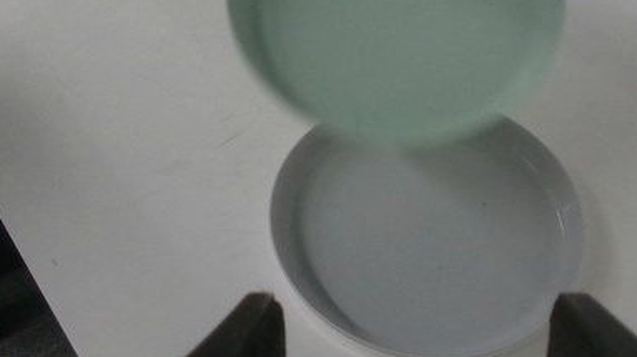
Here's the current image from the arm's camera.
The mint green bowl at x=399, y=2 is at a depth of 428mm.
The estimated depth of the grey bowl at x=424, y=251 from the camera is 446mm.
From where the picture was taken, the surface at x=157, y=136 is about 515mm away.
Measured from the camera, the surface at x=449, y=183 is 473mm away.
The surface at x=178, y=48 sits 562mm from the camera.
